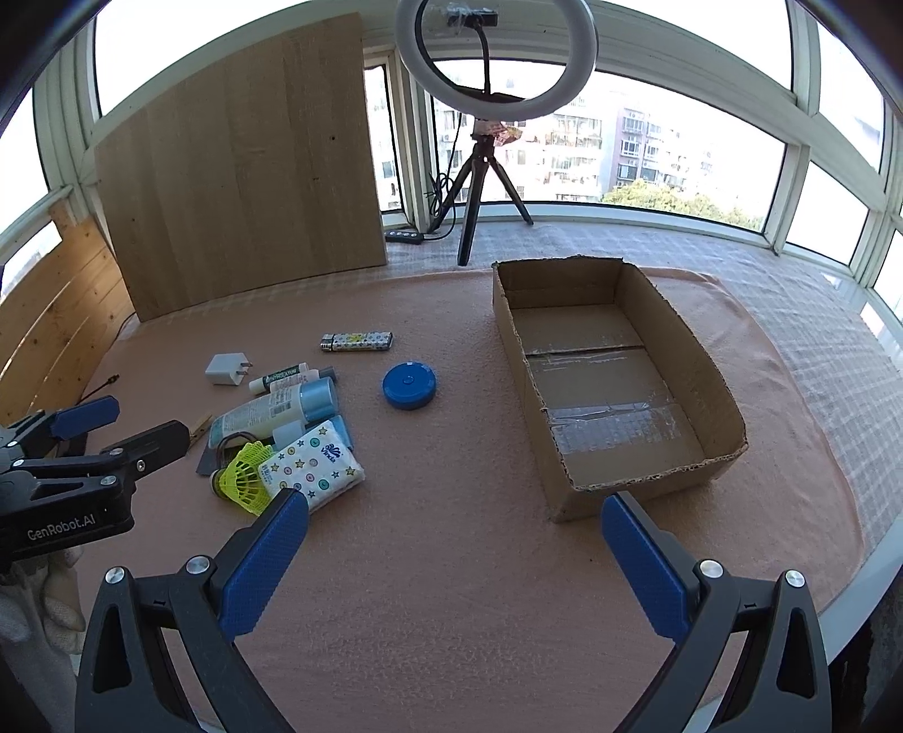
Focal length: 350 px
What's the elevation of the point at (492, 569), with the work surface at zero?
0 mm.
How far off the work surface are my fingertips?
128 mm.
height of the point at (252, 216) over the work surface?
119 mm.
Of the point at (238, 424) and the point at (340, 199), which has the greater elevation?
The point at (340, 199).
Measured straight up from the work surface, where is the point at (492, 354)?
0 mm.
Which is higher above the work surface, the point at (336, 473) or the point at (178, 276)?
The point at (178, 276).
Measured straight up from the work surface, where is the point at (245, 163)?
205 mm.
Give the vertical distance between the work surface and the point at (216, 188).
184 mm.
